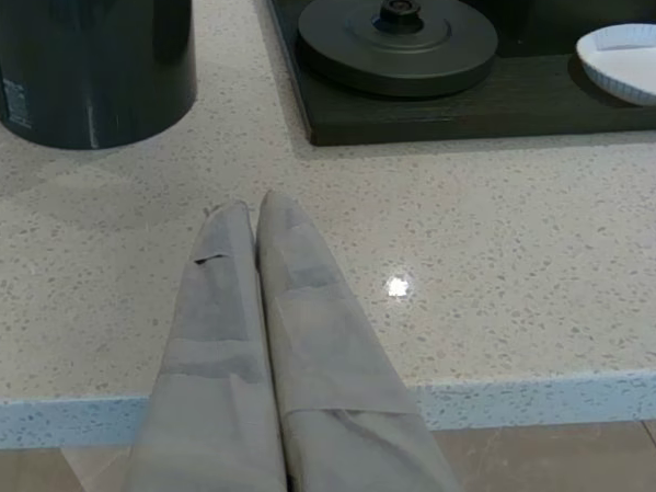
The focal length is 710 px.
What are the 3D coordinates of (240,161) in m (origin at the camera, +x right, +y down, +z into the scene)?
(-0.055, -0.052, 0.433)

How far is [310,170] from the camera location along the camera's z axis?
1.422 ft

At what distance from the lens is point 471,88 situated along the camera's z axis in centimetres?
51.1

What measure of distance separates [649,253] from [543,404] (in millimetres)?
119

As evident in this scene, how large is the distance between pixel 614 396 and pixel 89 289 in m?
0.25

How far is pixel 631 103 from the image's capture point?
50.5cm

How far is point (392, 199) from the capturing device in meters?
0.42

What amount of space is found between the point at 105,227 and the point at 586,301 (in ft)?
0.82

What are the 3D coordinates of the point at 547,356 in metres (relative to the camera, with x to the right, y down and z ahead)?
(0.098, 0.051, 0.350)

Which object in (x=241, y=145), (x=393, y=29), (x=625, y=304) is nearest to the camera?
(x=625, y=304)

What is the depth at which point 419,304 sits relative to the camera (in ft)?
1.20

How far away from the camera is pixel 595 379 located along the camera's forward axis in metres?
0.34

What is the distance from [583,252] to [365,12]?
24.2 cm

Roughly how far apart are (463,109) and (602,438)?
3.398 ft

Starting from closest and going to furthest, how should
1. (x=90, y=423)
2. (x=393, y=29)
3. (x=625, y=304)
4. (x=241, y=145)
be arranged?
(x=90, y=423)
(x=625, y=304)
(x=241, y=145)
(x=393, y=29)

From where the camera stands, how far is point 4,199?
38.3 cm

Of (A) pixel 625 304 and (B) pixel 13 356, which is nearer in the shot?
(B) pixel 13 356

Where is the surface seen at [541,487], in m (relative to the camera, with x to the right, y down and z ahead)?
(0.349, 0.405, 1.271)

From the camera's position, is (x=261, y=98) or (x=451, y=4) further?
(x=451, y=4)

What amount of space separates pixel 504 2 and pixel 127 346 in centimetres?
39.8

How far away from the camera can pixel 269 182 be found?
420 millimetres

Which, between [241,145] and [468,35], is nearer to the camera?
[241,145]

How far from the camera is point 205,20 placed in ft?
1.84
